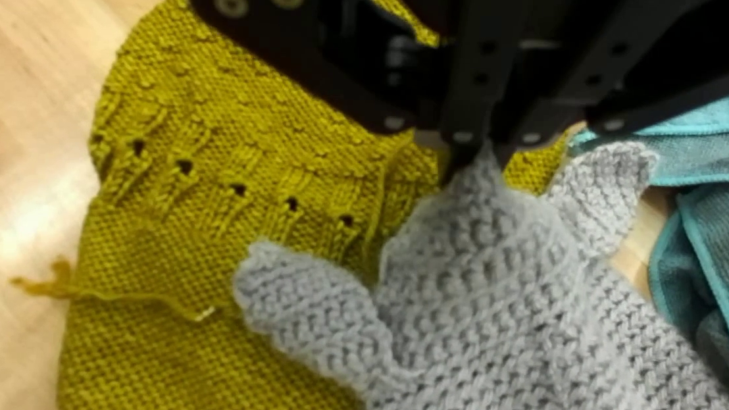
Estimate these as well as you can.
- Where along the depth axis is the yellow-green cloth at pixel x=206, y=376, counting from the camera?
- 15.1 centimeters
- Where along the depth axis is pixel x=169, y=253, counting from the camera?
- 15.8 centimeters
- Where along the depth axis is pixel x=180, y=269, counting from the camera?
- 15.7 centimeters
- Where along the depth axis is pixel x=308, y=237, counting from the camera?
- 16.4 centimeters
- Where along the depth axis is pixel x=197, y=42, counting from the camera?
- 18.7 centimeters
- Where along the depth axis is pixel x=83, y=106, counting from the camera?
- 17.8 centimeters
